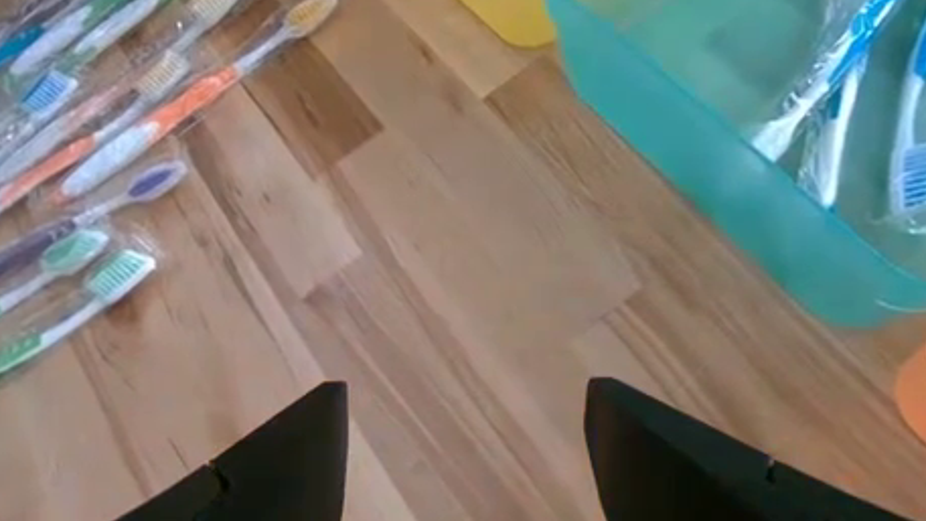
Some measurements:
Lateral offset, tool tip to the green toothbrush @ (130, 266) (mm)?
144 millimeters to the left
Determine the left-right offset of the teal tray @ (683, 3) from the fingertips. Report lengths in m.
0.11 meters to the right
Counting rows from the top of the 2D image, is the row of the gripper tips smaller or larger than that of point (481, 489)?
Smaller
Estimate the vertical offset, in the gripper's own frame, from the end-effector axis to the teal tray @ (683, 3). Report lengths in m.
0.07 meters up
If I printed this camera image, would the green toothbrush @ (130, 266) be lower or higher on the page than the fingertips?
Higher
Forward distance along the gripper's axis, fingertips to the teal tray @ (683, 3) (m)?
Roughly 0.24 meters
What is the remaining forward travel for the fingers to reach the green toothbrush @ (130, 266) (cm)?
Roughly 19 centimeters
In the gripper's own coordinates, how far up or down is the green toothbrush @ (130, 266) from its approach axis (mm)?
42 millimeters down
